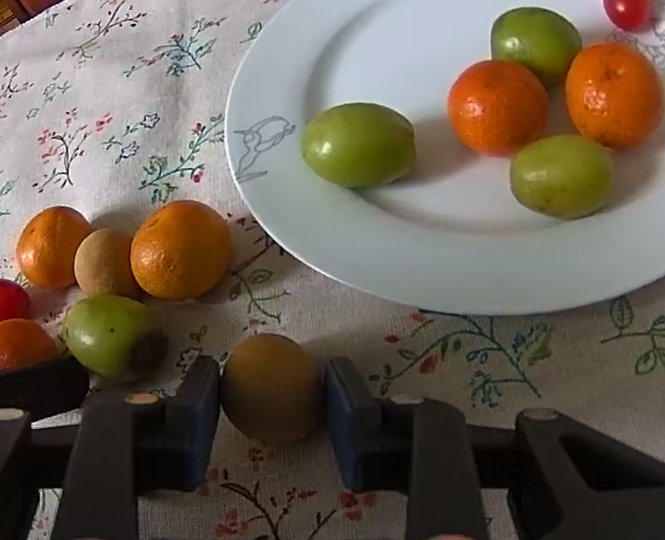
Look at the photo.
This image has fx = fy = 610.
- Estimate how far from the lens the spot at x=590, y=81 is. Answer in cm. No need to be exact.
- about 17cm
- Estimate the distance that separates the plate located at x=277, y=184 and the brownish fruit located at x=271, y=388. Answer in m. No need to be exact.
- about 0.09m
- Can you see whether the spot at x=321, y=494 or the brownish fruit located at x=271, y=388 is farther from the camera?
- the spot at x=321, y=494
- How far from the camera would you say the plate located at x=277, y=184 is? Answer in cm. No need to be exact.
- about 21cm
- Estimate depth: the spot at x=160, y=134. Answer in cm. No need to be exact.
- about 26cm
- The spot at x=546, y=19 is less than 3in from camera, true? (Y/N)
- N
